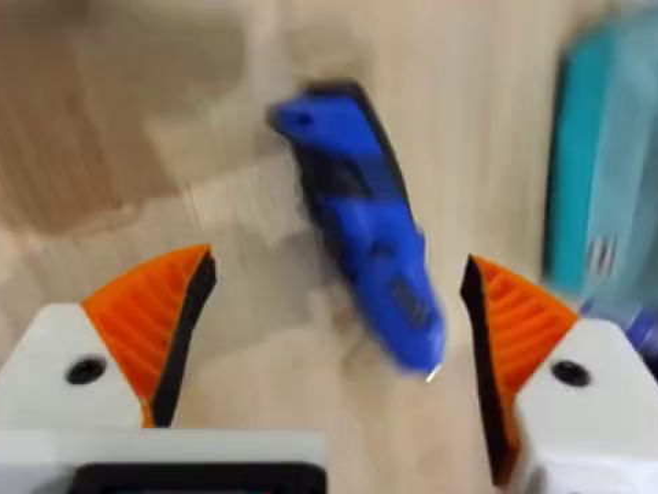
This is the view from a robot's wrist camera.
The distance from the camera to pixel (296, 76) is 9.9 inches.
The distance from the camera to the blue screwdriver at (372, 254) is 10.5 inches.
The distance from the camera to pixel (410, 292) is 11.2 inches.
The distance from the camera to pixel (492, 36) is 12.4 inches.
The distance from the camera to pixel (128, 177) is 8.8 inches.
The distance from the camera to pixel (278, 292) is 11.5 inches.
